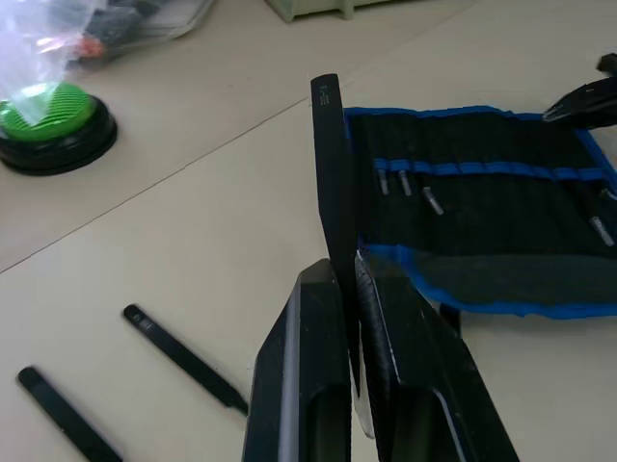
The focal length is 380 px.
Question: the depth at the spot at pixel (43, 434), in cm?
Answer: Looks like 17.7 centimeters.

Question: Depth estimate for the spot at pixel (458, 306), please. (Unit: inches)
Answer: Roughly 7.9 inches.

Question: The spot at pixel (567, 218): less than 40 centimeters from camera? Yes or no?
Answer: Yes

